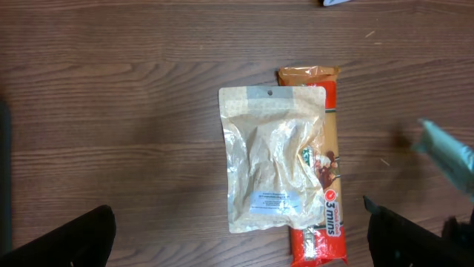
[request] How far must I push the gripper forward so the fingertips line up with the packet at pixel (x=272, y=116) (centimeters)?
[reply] 27.7 centimeters
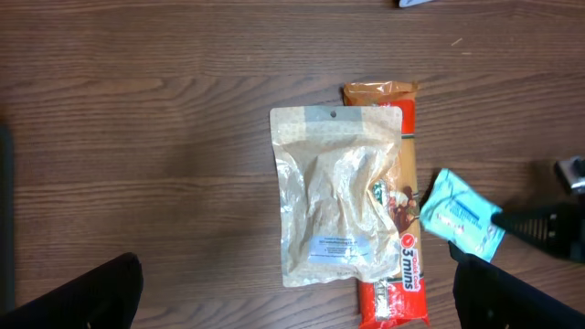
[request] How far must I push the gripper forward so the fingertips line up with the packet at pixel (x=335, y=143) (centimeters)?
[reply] 27.6 centimeters
